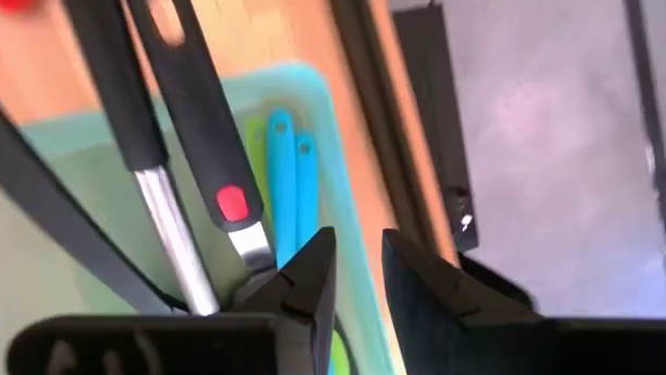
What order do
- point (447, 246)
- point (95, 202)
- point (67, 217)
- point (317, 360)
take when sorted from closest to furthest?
point (317, 360), point (67, 217), point (95, 202), point (447, 246)

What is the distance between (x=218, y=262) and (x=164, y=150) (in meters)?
0.10

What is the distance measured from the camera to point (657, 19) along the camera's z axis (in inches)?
47.38

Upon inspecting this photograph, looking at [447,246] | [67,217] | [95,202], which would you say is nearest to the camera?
[67,217]

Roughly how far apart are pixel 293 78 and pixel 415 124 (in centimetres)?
8.5

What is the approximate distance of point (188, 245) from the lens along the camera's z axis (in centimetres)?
18.2

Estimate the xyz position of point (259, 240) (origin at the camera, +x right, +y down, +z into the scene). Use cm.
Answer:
(-4.1, 2.9, 19.5)

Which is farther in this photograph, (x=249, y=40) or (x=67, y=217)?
(x=249, y=40)

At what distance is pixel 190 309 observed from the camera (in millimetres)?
210

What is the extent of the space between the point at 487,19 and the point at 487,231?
2.260 ft

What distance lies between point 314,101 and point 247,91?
1.69 inches

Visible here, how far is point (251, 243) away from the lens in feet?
0.64

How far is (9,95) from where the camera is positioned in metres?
0.20

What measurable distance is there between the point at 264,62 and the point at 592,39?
1.39 meters

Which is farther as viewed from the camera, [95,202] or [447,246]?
[447,246]

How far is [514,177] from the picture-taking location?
47.00 inches

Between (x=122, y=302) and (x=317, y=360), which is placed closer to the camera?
(x=317, y=360)

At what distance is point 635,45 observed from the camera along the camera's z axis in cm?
120.5

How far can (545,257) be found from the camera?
1276 millimetres

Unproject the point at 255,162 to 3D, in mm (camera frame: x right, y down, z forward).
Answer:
(-50, -16, 225)

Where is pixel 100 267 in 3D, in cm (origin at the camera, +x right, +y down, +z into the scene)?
(-11.8, 4.0, 17.4)

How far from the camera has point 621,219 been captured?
1.32 metres

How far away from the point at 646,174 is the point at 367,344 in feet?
5.13
